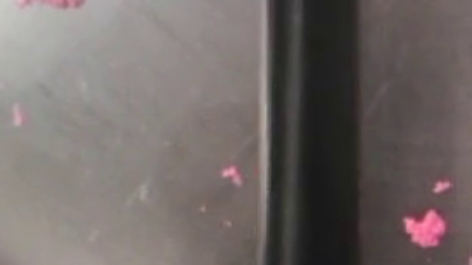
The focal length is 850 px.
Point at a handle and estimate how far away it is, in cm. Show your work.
Pixel: (312, 205)
Edges: (265, 245), (358, 245)
Span in the image = 358 - 265 = 93 px
Actual span ≈ 1.4 cm
Depth = focal length · actual span / span in the image = 850 · 1.4 / 93 = 12.8 cm
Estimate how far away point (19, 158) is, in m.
0.14
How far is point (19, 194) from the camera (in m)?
0.14
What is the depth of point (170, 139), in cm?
14.1
